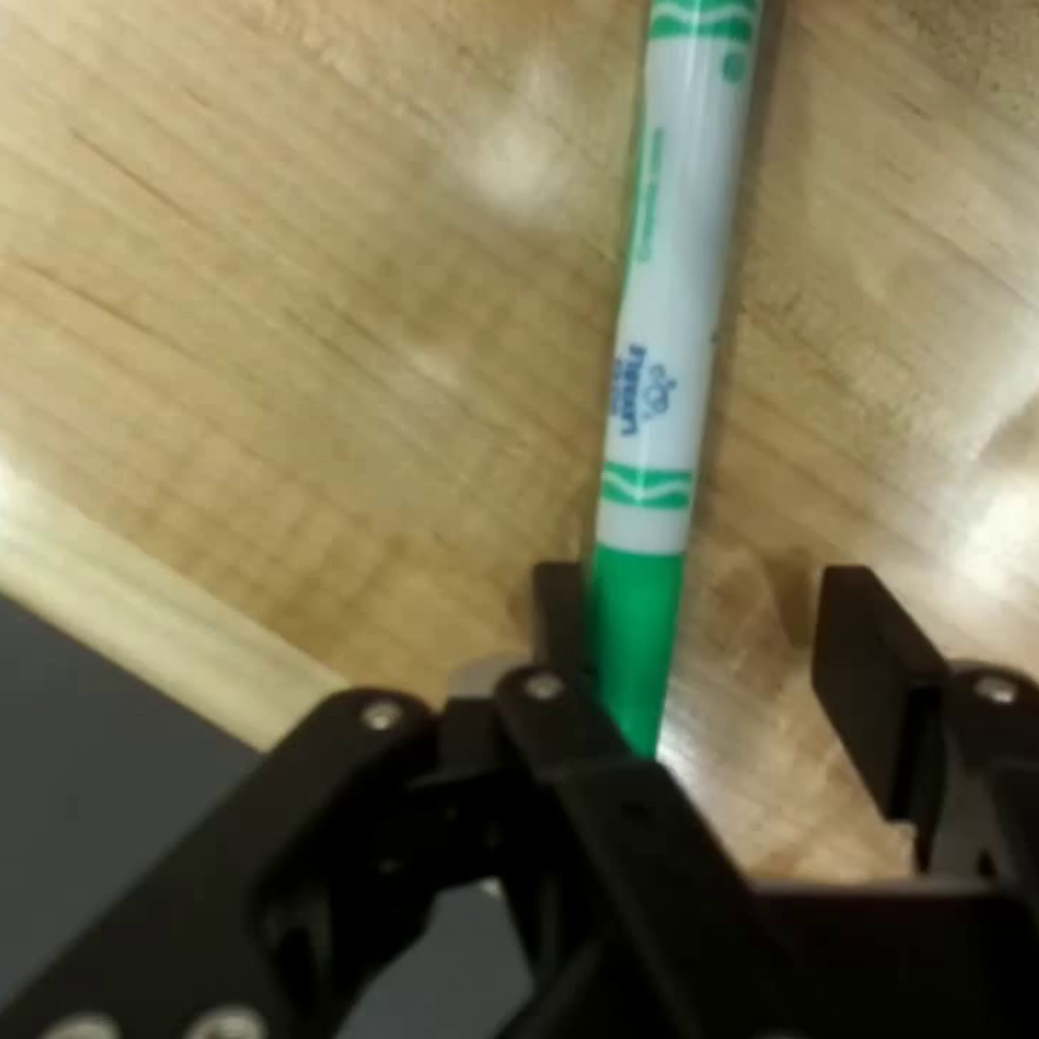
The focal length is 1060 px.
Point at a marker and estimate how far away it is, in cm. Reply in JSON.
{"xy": [712, 67], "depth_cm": 14.5}
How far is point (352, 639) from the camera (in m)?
0.183
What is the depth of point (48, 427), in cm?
17.5
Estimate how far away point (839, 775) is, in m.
0.188
